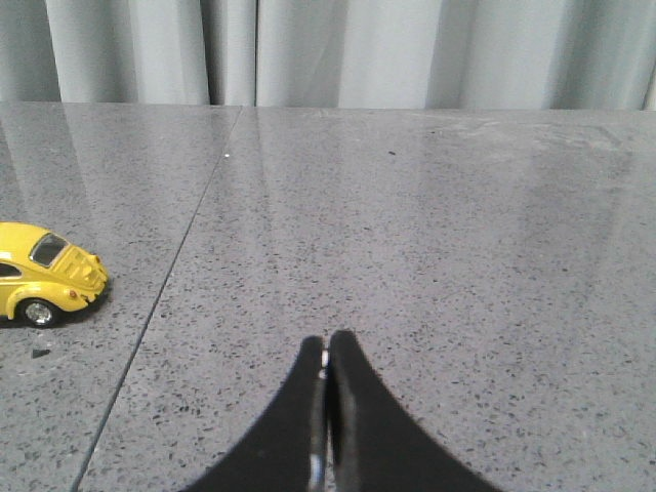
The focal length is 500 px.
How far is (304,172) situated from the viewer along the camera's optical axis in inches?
17.79

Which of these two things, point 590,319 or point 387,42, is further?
point 387,42

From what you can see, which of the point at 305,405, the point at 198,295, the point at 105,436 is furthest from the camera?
the point at 198,295

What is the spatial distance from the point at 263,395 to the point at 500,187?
11.92 inches

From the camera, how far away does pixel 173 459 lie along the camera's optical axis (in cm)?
18.4

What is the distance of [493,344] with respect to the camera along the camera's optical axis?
245mm

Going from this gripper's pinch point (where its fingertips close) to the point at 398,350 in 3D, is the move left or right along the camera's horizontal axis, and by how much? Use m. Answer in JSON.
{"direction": "right", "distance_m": 0.032}

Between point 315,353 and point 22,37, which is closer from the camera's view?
point 315,353

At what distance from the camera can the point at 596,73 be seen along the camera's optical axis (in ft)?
2.270

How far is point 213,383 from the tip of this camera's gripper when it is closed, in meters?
0.117

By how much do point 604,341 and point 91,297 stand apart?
256 mm

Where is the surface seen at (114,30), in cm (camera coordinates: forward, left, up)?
(64.5, 26.7, 25.8)

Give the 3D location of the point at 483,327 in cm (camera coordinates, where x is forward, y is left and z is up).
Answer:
(25.7, -8.0, -4.7)

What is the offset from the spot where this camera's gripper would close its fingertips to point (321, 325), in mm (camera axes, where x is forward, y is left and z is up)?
(139, 5, -14)

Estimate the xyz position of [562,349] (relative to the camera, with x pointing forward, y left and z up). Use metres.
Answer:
(0.244, -0.114, -0.055)

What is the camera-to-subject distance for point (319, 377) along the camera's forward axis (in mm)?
91

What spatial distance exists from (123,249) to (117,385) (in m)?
0.123

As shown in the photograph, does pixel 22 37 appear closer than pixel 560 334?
No

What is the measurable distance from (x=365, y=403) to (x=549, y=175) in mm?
435

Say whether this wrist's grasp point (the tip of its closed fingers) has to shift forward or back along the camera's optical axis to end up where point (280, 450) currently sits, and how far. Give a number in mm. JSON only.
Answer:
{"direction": "back", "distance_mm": 47}

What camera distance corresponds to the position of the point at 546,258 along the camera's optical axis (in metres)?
0.323

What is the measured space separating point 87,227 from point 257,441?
0.314m

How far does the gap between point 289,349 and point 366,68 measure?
51.8 centimetres

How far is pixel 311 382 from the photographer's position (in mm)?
89

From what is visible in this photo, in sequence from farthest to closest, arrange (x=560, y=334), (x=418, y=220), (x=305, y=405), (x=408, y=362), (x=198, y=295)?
(x=418, y=220) > (x=198, y=295) > (x=560, y=334) > (x=408, y=362) > (x=305, y=405)

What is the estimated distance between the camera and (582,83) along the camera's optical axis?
27.64 inches

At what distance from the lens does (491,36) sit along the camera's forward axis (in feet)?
2.159
